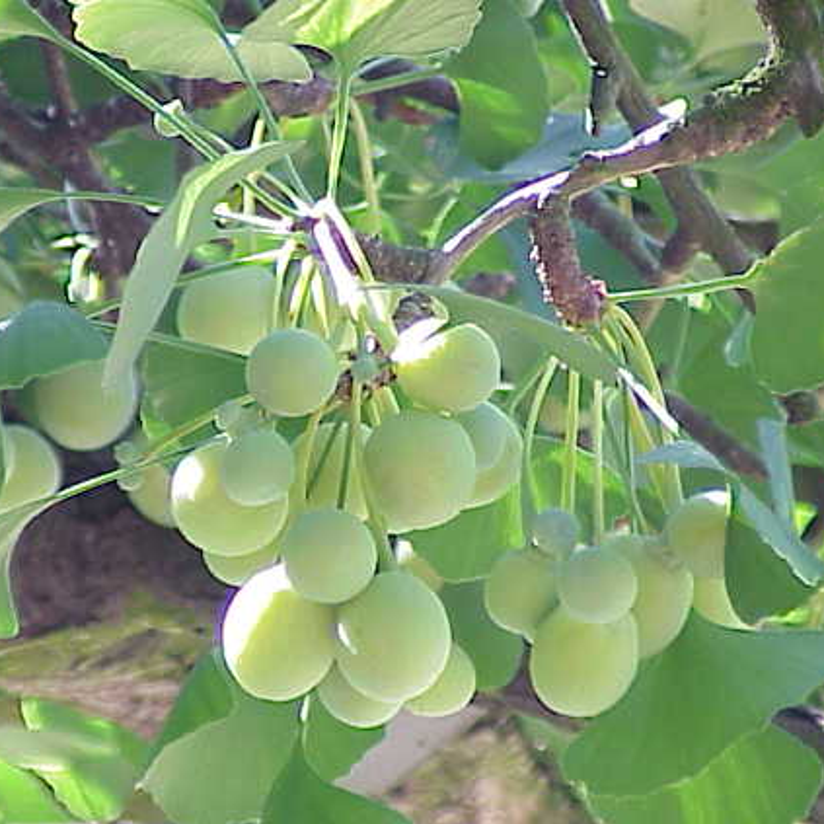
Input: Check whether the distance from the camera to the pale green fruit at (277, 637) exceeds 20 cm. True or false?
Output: true
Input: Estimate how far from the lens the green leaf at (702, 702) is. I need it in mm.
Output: about 516 mm
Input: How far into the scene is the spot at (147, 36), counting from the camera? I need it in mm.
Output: about 507 mm
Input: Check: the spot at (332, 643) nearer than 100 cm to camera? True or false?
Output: true
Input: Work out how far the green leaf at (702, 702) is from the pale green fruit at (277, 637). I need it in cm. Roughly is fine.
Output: about 9 cm
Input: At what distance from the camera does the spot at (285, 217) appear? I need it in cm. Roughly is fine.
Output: about 53 cm
